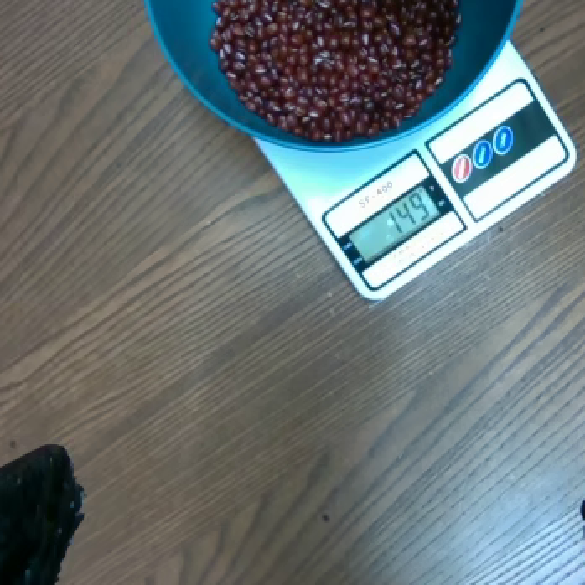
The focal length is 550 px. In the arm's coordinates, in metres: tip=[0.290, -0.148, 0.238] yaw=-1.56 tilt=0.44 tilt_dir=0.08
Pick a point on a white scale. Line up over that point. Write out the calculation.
White scale: at (399, 200)
Going straight down, the gripper lands at: (353, 333)
Error right in the picture ≈ 0.026 m
Error up in the picture ≈ 0.081 m
Picture right, in the arm's axes = (cos(yaw), sin(yaw)) = (cos(-1.56), sin(-1.56)) = (0.011, -1.000)
Picture up, in the arm's axes = (-sin(yaw), cos(yaw)) = (1.000, 0.011)
Move = error right * picture right + error up * picture up = 0.026 * (0.011, -1.000) + 0.081 * (1.000, 0.011) = (0.081, -0.025) m
New position = tip + move = (0.290, -0.148) + (0.081, -0.025) = (0.371, -0.173) m
Distance to move = sqrt(0.081^2 + (-0.025)^2) = 0.085 m
Lined up before moving (within 0.02 m)? 0.085 >= 0.02, so no
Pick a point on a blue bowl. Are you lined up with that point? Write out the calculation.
Blue bowl: at (186, 25)
Going straight down, the gripper lands at: (353, 333)
Error right in the picture ≈ -0.084 m
Error up in the picture ≈ 0.158 m
Picture right, in the arm's axes = (cos(yaw), sin(yaw)) = (cos(-1.56), sin(-1.56)) = (0.011, -1.000)
Picture up, in the arm's axes = (-sin(yaw), cos(yaw)) = (1.000, 0.011)
Move = error right * picture right + error up * picture up = -0.084 * (0.011, -1.000) + 0.158 * (1.000, 0.011) = (0.157, 0.086) m
New position = tip + move = (0.290, -0.148) + (0.157, 0.086) = (0.447, -0.062) m
Distance to move = sqrt(0.157^2 + 0.086^2) = 0.179 m
Lined up (within 0.02 m)? 0.179 >= 0.02, so no
